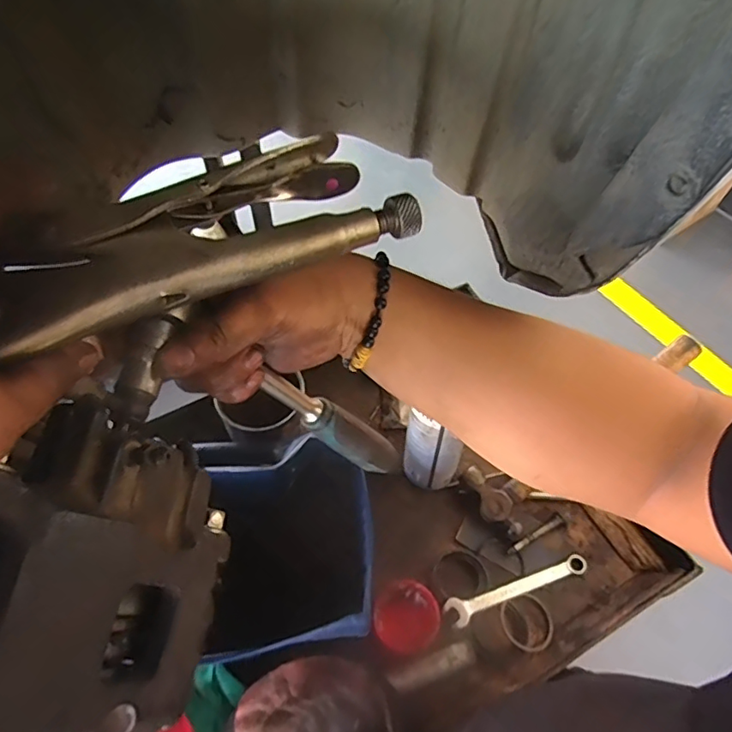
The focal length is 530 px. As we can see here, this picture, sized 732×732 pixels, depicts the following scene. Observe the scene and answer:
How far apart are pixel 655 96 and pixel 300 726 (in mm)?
548

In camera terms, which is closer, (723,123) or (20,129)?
(723,123)

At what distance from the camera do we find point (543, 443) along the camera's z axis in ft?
1.066

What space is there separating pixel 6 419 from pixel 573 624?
595mm

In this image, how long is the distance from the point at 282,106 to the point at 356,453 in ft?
0.938

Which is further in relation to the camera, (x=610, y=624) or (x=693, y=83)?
(x=610, y=624)

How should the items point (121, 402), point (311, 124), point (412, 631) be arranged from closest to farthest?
point (121, 402) → point (311, 124) → point (412, 631)

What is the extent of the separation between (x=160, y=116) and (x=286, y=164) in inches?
8.87

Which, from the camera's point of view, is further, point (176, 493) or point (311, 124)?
point (311, 124)

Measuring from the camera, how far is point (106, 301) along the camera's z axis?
0.182 metres

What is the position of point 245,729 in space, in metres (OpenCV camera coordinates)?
(-0.106, 0.321, 0.472)

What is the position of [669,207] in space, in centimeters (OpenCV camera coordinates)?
(13.4, -7.0, 23.7)

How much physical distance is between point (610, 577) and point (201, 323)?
0.554 m

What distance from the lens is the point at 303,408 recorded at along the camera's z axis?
0.352 meters

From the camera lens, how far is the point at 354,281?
0.974ft

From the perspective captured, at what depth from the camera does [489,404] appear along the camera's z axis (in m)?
0.316

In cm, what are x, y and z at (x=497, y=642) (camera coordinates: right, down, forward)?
(13.7, 28.8, 55.6)

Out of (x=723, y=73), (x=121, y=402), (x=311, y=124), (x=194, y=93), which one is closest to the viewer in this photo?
(x=723, y=73)

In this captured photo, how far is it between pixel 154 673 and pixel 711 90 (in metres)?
0.301

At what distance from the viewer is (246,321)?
260 mm

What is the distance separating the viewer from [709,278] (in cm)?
184.4

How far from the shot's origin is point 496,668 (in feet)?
1.792

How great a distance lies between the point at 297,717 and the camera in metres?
0.485
